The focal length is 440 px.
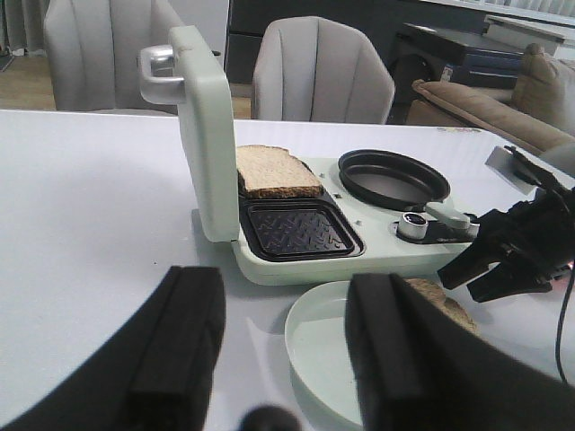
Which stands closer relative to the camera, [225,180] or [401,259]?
[225,180]

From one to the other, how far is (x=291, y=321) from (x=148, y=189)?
0.33 meters

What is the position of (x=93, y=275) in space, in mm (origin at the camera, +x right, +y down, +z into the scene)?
(-209, 86, 478)

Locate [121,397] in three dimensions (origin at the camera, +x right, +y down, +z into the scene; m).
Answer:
(-0.026, 0.031, 0.068)

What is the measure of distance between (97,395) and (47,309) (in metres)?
0.42

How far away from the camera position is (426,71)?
7.262 ft

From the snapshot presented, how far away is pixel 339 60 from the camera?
1.46 meters

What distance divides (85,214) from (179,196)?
0.13 metres

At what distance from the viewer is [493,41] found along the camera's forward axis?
2.38 m

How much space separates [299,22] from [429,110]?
2.517ft

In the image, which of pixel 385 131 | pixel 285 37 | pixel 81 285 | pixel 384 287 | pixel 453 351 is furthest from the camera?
pixel 285 37

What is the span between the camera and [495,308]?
0.54 m

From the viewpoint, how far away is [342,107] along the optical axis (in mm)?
1499

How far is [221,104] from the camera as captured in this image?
34.2cm

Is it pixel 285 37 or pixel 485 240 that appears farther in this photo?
pixel 285 37

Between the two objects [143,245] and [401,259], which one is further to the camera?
[143,245]

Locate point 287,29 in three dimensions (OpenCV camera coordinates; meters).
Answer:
(-0.004, -0.525, 1.397)

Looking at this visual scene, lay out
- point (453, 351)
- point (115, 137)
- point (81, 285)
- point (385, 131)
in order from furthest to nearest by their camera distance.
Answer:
point (385, 131) > point (115, 137) > point (81, 285) > point (453, 351)

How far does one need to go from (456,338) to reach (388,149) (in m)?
0.90

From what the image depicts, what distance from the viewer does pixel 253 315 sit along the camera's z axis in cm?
45.8

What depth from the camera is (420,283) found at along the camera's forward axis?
48.5cm

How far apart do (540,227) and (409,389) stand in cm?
37.8

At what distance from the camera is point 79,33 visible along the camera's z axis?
1498 millimetres
